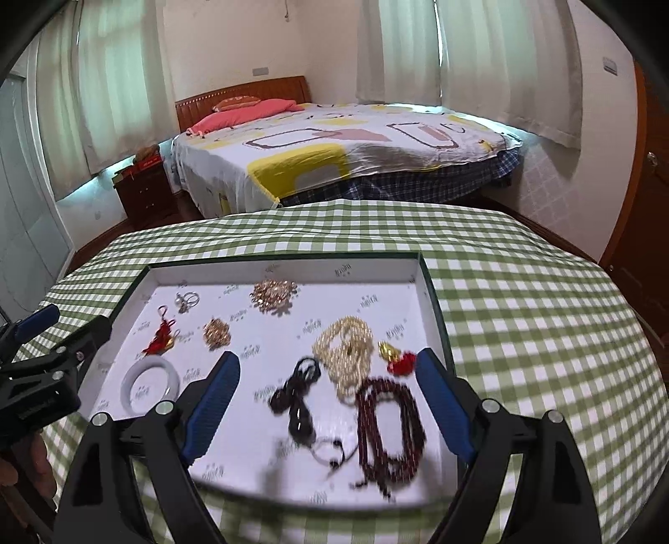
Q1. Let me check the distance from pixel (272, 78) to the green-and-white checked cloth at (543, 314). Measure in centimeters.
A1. around 287.5 cm

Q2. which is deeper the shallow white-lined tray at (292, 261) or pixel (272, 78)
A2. pixel (272, 78)

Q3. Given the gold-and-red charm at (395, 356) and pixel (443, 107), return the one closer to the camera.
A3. the gold-and-red charm at (395, 356)

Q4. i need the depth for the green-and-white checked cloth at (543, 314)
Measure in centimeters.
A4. around 20.2 cm

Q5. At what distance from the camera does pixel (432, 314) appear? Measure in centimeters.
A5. around 19.3 cm

